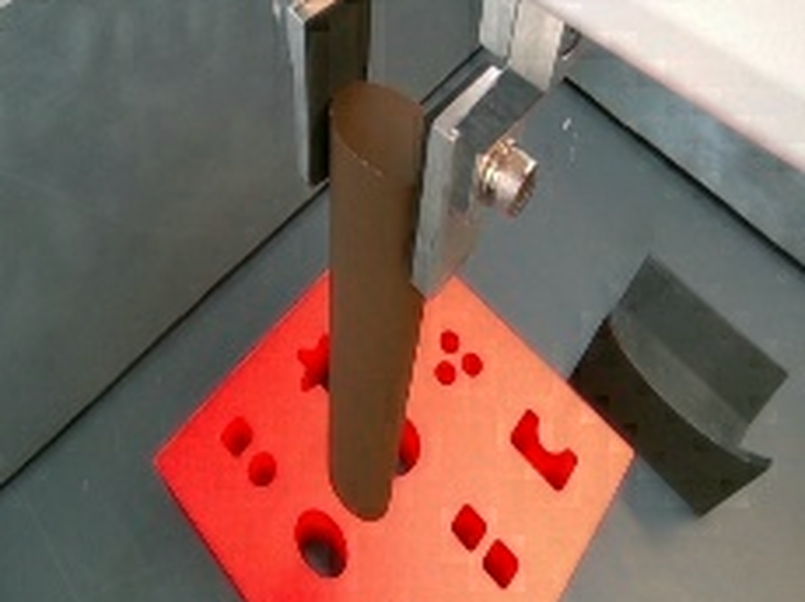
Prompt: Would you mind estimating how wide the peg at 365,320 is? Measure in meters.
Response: I'd put it at 0.030 m.

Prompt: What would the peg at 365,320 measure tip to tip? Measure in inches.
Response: I'd guess 6.3 in.

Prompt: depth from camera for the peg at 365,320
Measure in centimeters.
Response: The depth is 17.2 cm.

